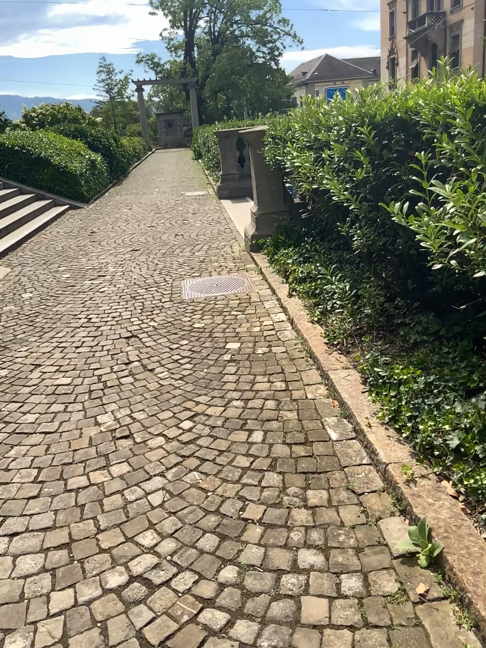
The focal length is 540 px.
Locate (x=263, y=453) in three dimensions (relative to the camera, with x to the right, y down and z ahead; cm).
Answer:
(10, 63, 249)

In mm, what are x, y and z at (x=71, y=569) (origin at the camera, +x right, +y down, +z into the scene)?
(-598, 883, 1884)

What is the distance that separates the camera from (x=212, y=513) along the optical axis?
6.95 feet

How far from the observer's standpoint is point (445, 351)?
282cm

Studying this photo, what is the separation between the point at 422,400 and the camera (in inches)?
97.6

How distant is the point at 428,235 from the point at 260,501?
1.27 meters

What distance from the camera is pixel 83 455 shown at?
2564mm

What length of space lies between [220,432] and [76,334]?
2033 mm

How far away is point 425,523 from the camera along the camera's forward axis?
187 cm

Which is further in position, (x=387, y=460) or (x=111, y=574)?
(x=387, y=460)

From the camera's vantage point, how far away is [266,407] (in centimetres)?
289

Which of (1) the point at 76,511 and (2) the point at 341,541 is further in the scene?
(1) the point at 76,511

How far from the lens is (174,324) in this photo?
4293 millimetres

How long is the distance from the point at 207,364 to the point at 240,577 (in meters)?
1.78

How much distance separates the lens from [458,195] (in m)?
1.83

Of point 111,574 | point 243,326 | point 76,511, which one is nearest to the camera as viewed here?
point 111,574

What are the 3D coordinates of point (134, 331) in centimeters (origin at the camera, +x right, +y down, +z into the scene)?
(-84, 11, 419)

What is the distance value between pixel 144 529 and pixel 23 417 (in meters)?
1.30

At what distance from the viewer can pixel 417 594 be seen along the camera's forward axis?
165 cm

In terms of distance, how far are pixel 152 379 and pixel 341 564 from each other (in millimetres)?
1806

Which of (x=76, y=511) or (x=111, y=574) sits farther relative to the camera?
(x=76, y=511)

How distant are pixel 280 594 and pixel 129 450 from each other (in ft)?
3.66

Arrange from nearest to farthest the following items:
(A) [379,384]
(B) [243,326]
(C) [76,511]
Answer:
1. (C) [76,511]
2. (A) [379,384]
3. (B) [243,326]
